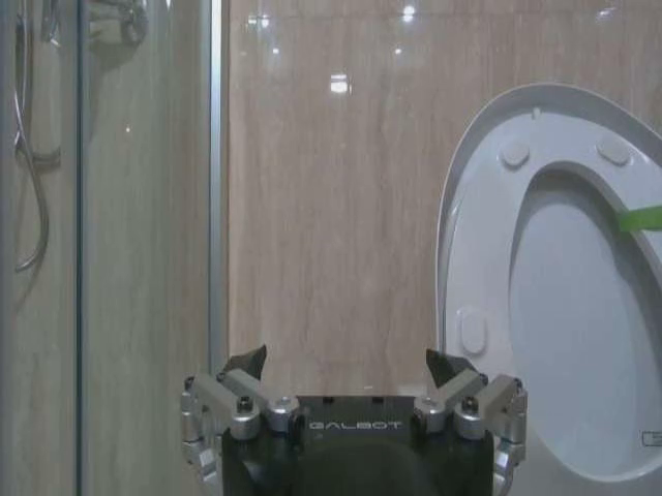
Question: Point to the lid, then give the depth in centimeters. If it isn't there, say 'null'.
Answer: (498, 196), 44.9 cm

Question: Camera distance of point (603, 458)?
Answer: 43.4 cm

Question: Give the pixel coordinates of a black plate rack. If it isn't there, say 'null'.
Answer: null

